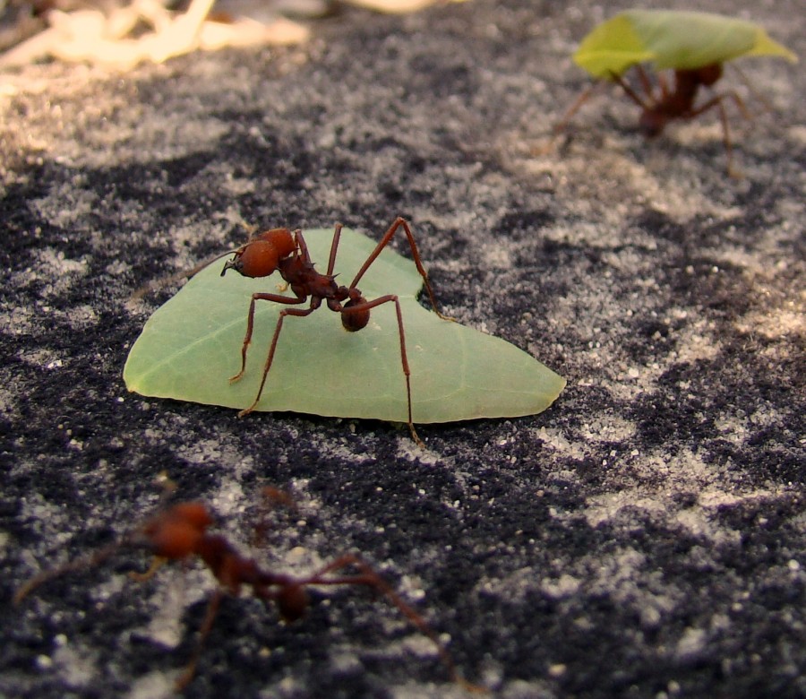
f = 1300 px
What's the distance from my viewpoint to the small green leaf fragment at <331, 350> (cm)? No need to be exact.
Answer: About 6 cm.
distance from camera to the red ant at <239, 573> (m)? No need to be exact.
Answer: About 0.05 m.
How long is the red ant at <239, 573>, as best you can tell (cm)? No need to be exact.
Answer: About 2 cm.
